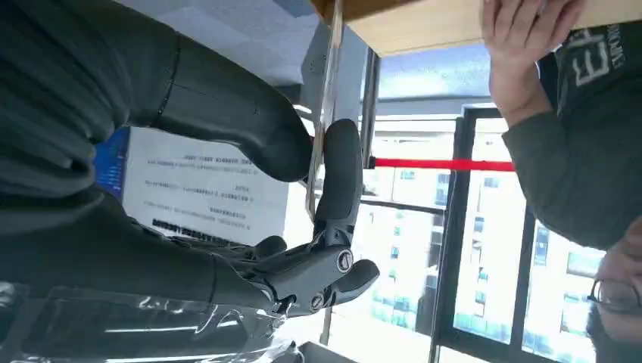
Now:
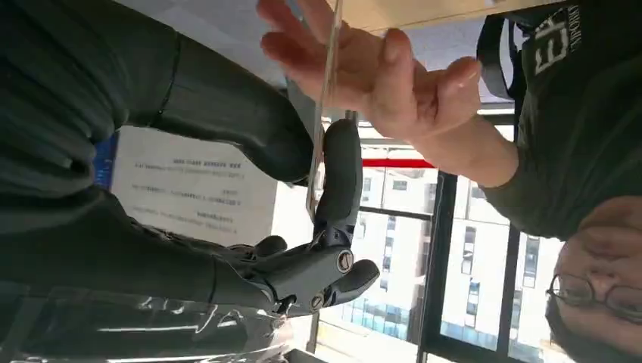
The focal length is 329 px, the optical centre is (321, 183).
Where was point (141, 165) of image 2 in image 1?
[153, 162]
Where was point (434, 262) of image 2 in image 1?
[447, 254]
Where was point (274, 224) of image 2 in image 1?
[286, 220]
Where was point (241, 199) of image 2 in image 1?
[253, 194]
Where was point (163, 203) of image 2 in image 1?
[176, 199]
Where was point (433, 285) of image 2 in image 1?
[446, 277]
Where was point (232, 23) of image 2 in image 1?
[243, 21]
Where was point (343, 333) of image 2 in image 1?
[354, 323]
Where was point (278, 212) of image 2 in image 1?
[289, 208]
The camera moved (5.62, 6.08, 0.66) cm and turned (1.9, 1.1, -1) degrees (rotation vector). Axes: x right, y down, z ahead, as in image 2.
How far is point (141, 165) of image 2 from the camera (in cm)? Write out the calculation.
Match in image 1: (153, 162)
Lens distortion: small
Without the rotation = (153, 162) rotated by (-1.9, -1.1, 1) degrees = (146, 170)
Disparity in x = 146 - 141 = 5 px, too small to triangulate
Depth ≈ 458.5 cm
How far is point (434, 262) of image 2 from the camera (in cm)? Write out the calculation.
Match in image 1: (447, 254)
Lens distortion: small
Without the rotation = (447, 254) rotated by (-1.9, -1.1, 1) degrees = (439, 267)
Disparity in x = 439 - 434 = 5 px, too small to triangulate
Depth ≈ 328.0 cm
